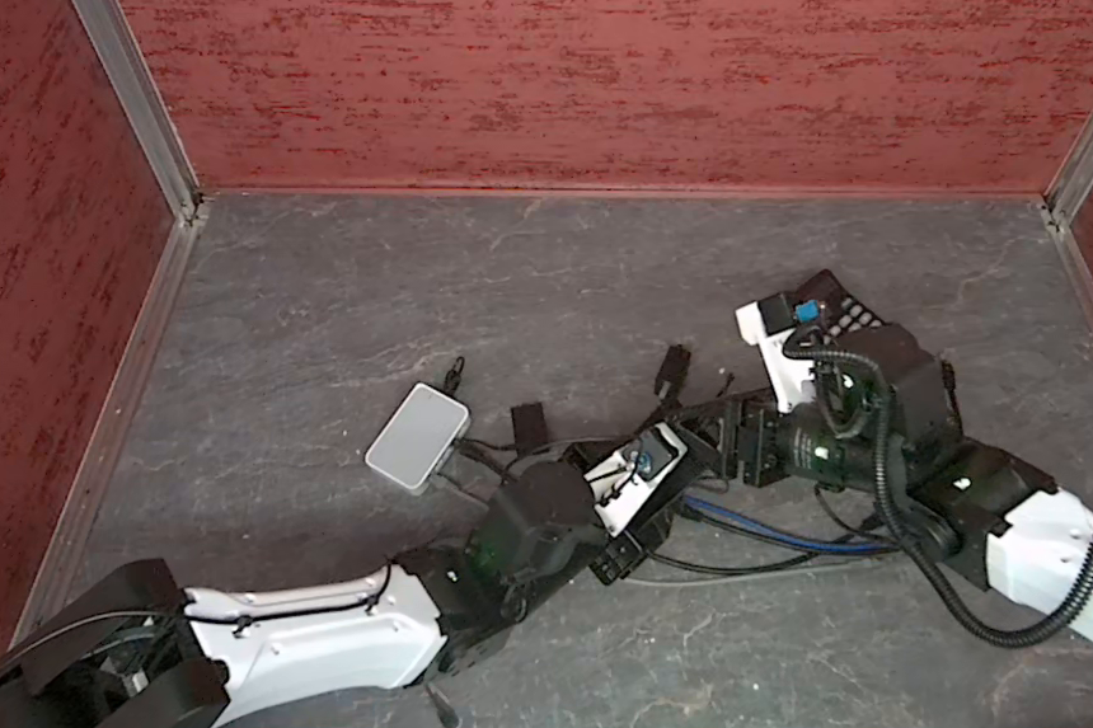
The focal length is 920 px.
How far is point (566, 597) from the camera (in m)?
0.89
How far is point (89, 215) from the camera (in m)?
1.05
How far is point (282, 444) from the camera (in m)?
1.00
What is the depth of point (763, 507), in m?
0.96
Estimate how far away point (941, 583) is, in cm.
57.3
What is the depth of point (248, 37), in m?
1.08
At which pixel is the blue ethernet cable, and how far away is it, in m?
(722, 513), 0.947 m
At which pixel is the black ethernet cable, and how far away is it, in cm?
(470, 445), 98.0 cm
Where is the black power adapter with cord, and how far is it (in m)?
(528, 421), 1.007 m
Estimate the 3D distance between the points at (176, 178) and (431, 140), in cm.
34.7
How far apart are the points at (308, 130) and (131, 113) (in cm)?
20.9
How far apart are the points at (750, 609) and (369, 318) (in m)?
0.55
